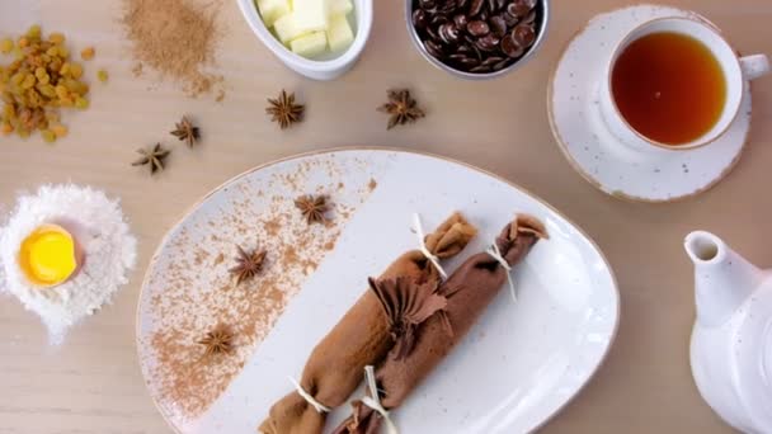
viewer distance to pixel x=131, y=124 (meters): 0.751
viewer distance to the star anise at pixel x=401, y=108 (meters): 0.735
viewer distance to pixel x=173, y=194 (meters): 0.750
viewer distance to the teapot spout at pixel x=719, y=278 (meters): 0.650
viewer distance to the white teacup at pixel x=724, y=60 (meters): 0.678
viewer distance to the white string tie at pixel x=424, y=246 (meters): 0.716
